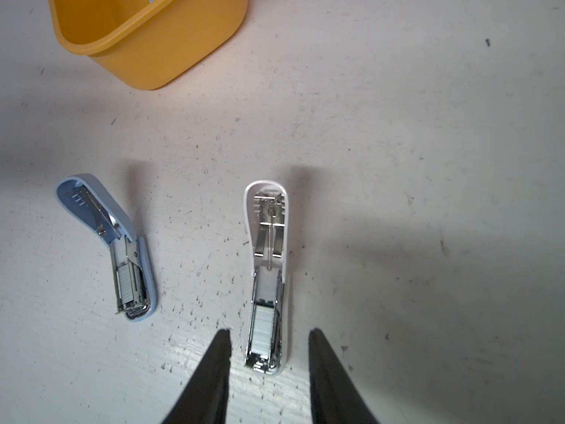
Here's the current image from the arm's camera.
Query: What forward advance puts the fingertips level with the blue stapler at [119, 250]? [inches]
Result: 3.7 in.
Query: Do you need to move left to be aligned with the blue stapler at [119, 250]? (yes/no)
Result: Yes.
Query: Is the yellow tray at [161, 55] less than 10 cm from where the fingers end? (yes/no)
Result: No.
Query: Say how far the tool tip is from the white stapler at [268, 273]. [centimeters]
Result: 6.0 cm.
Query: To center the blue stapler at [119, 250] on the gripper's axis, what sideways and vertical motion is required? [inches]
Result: Left: 4.5 in; down: 1.2 in.
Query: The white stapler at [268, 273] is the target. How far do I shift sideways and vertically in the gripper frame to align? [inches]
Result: Right: 0.1 in; down: 0.8 in.
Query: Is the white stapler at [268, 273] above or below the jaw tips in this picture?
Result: Above.
